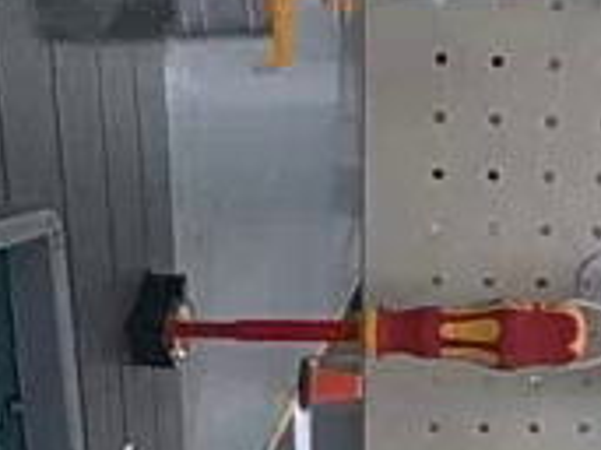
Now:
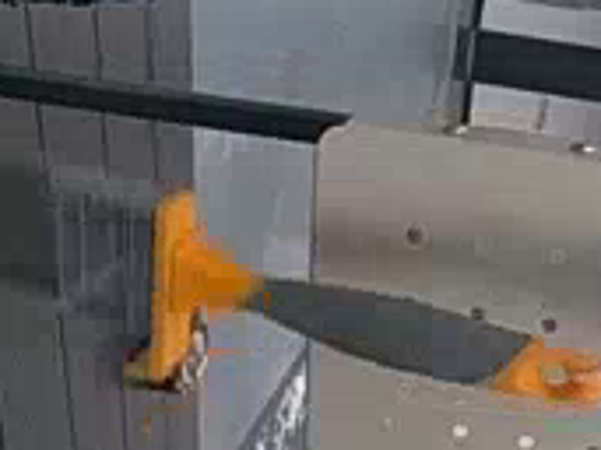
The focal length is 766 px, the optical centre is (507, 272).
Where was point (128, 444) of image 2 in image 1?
[127, 421]
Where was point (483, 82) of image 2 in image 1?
hidden
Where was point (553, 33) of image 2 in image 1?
hidden
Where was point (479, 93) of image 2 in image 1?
hidden
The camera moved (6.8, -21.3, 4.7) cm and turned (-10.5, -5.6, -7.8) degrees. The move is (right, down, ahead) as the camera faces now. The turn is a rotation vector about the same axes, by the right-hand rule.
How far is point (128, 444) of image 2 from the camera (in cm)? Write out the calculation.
In image 1: (127, 421)
Lens distortion: small
With the camera's turn undone = (127, 421) rotated by (10.5, 5.6, 7.8) degrees = (214, 231)
Shift in y = 231 − 444 = -213 px
Pixels from centre = 231 − 272 = -41 px
Depth = (focal length × move down − pixels from centre × move ahead) / shift = (766 × (-21.3) − (-41) × 4.7) / (-213) = (-16315.8 − (-192.7)) / (-213) = -16123.1 / (-213) = 75.7 cm
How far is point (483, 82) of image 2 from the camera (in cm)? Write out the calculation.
In image 1: hidden, so can't triangulate
Depth by eye ≈ 584.7 cm
